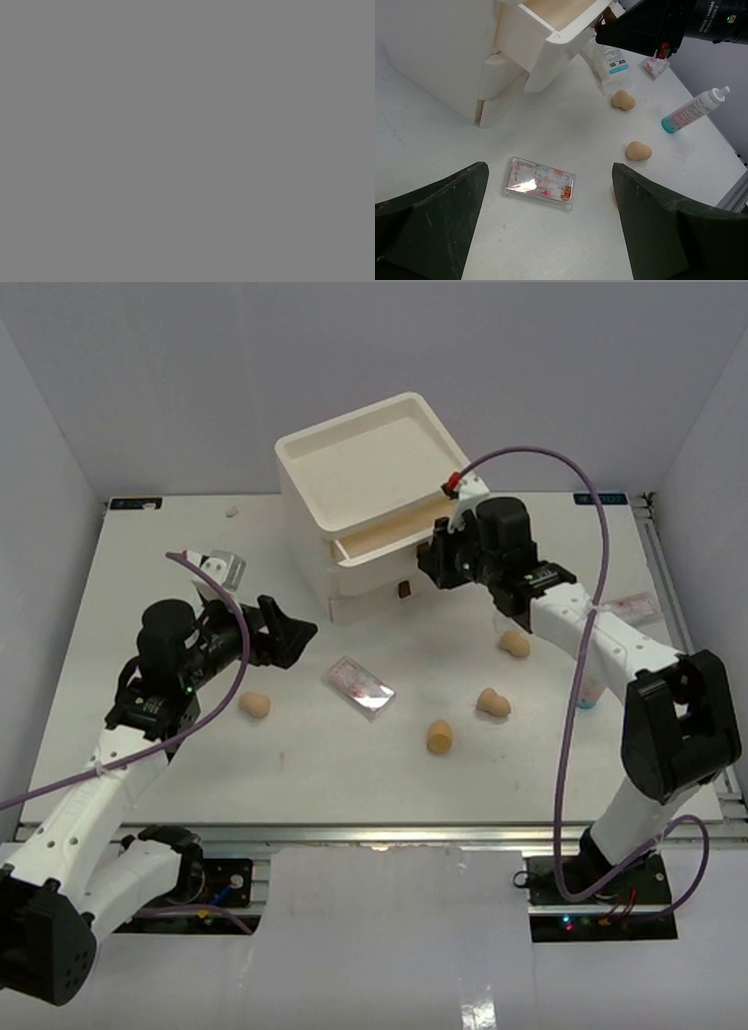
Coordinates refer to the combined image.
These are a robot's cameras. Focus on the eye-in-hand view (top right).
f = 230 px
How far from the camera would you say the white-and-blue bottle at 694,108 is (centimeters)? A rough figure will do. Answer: 50
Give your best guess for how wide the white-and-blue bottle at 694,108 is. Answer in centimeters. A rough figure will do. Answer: 4
